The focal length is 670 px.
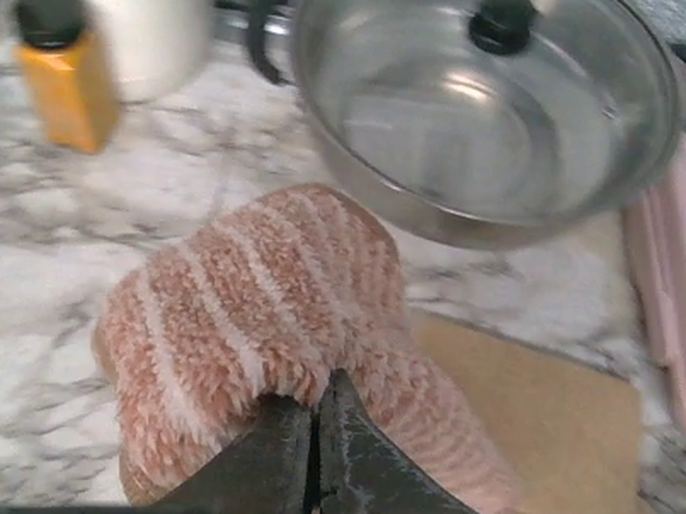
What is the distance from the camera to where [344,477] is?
8.4 cm

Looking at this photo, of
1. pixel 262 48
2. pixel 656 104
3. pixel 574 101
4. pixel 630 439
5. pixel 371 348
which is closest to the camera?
pixel 371 348

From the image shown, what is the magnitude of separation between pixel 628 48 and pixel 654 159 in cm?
10.8

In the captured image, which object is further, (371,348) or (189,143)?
(189,143)

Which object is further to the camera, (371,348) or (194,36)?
(194,36)

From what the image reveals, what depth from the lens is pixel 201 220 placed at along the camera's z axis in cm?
46.2

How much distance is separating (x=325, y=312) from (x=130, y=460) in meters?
0.05

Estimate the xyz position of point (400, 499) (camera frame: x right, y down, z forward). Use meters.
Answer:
(0.007, 0.028, 0.076)

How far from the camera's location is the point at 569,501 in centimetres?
37.2

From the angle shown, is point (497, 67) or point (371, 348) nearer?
point (371, 348)

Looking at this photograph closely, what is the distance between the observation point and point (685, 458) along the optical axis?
41.6 cm

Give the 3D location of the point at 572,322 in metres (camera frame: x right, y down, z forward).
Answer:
(0.157, 0.045, 0.457)

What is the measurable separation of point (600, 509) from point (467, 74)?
1.157 ft

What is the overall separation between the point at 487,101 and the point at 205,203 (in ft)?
0.82

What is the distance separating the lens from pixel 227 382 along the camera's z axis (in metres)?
0.12

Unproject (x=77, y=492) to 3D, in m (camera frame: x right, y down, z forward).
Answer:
(-0.149, 0.132, 0.360)

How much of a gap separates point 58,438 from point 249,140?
0.25 m

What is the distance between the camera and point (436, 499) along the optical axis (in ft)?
0.25

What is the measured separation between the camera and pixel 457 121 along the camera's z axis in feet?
1.80

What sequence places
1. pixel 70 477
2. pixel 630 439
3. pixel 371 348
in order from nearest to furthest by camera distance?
pixel 371 348 < pixel 70 477 < pixel 630 439

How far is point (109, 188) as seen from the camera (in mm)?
467

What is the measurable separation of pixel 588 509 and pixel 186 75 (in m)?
0.41

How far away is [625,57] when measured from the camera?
504mm
